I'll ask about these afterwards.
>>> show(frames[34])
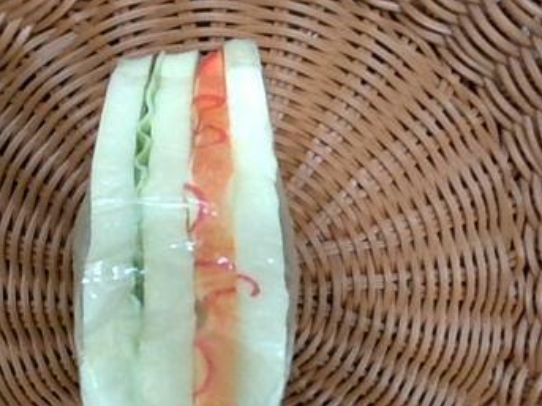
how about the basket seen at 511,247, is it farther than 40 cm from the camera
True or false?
false

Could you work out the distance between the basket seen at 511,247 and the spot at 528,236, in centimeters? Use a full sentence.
distance from the basket seen at 511,247 to the spot at 528,236 is roughly 0.7 cm

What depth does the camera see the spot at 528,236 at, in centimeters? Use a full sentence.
The spot at 528,236 lies at roughly 22.5 cm from the camera.

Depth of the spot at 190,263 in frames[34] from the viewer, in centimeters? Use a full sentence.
The range from the camera to the spot at 190,263 in frames[34] is 13.9 cm.

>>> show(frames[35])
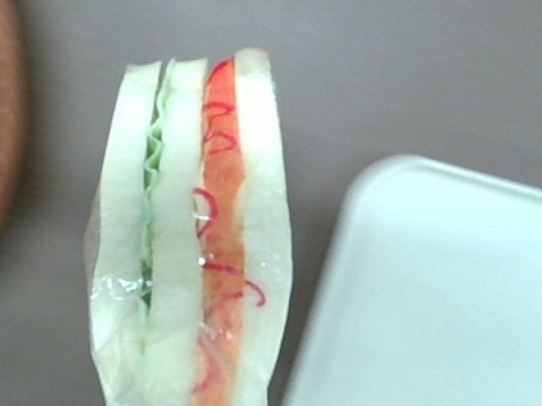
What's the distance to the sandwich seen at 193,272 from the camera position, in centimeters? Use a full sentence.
Seen from the camera, the sandwich seen at 193,272 lies at a depth of 13.3 cm.

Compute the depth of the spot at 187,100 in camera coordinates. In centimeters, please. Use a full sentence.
The camera is separated from the spot at 187,100 by 16.0 cm.

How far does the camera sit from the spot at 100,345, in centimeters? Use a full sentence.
The spot at 100,345 appears at a camera distance of 12.9 cm.

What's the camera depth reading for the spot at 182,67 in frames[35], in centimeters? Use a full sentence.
The range from the camera to the spot at 182,67 in frames[35] is 17.2 cm.

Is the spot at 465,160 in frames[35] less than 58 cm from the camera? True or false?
true

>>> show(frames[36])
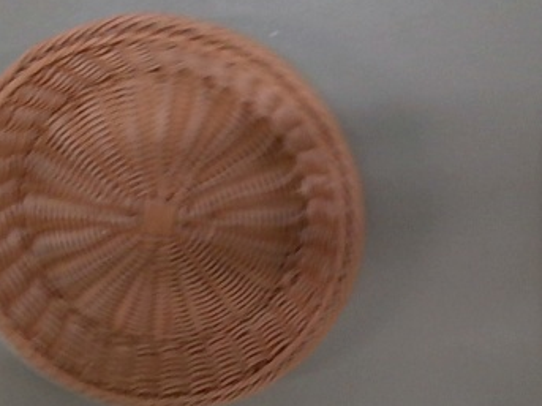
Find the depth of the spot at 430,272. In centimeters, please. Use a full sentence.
The estimated depth of the spot at 430,272 from the camera is 50.3 cm.

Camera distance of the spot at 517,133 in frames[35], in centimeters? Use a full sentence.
Relative to the camera, the spot at 517,133 in frames[35] sits at a depth of 34.2 cm.

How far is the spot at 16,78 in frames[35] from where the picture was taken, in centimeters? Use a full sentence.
The spot at 16,78 in frames[35] sits 26.5 cm from the camera.

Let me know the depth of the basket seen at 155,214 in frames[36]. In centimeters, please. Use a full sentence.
The scene depth at the basket seen at 155,214 in frames[36] is 46.6 cm.

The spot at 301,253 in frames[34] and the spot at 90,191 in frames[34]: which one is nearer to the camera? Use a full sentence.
Of the spot at 301,253 in frames[34] and the spot at 90,191 in frames[34], the one in front from the camera's view is the spot at 90,191 in frames[34].

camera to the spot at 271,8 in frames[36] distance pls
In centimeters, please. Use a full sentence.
Relative to the camera, the spot at 271,8 in frames[36] sits at a depth of 44.6 cm.

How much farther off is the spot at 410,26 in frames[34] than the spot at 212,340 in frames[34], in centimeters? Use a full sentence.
Taking the spot at 212,340 in frames[34] as the reference, the spot at 410,26 in frames[34] is farther away by 8.1 cm.

